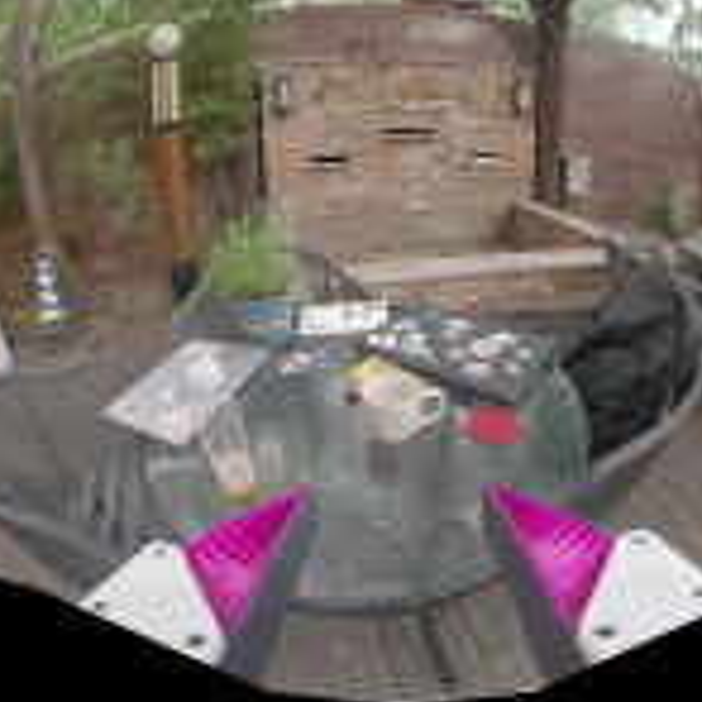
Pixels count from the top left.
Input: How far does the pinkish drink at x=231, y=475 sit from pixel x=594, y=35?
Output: 464.0 cm
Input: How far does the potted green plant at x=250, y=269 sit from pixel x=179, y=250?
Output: 209.8 cm
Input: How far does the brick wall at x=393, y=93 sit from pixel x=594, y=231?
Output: 203.7 cm
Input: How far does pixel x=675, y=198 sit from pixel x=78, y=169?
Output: 612.9 cm
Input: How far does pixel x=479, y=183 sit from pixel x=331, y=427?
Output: 352.2 cm
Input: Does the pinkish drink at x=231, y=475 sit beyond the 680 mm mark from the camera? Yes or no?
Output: No
